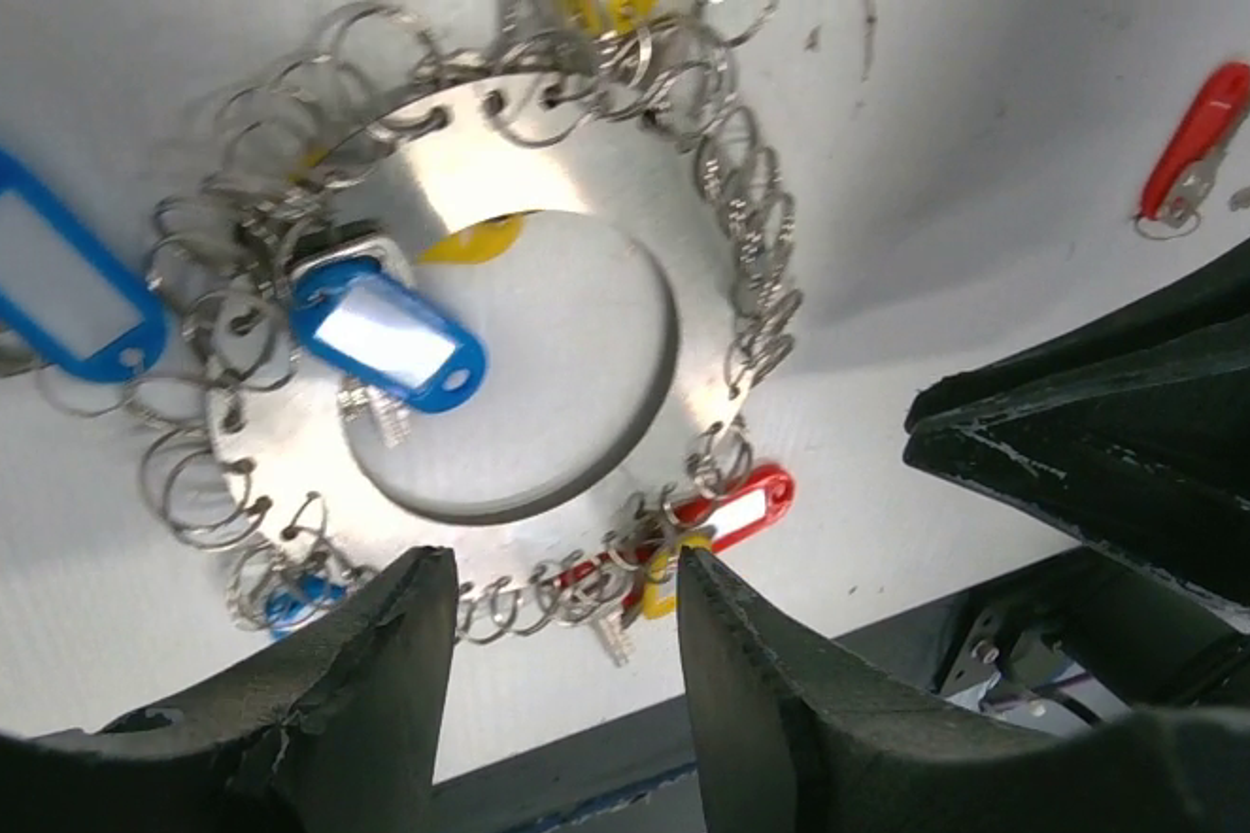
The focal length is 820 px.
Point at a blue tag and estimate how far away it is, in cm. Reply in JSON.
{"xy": [363, 320], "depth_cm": 17.4}
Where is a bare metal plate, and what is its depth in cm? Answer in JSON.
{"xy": [463, 178], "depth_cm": 17.6}
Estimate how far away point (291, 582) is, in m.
0.217
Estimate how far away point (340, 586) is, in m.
0.226
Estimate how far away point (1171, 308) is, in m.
0.173
